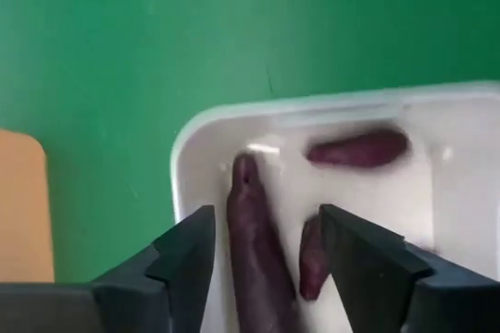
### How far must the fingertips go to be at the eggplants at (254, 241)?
72mm

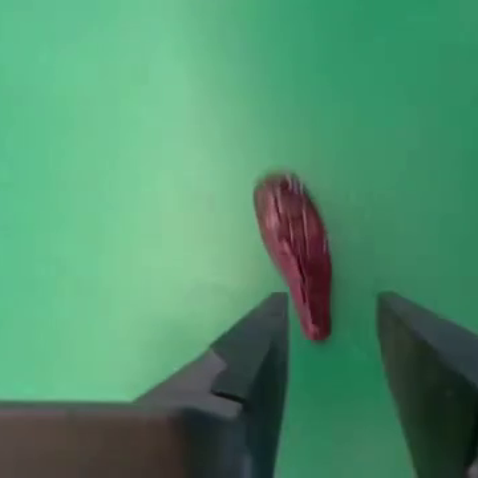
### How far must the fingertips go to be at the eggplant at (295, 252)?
45mm

